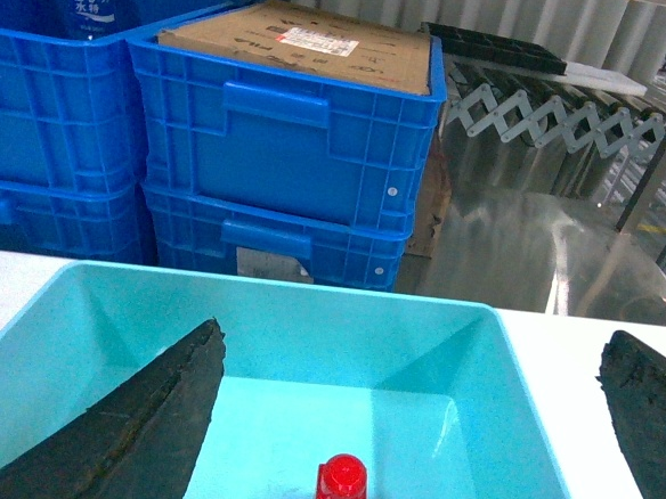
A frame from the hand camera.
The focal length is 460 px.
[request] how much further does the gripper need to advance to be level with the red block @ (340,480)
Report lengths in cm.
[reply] 8 cm
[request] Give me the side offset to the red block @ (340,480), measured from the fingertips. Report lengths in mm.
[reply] left by 29 mm
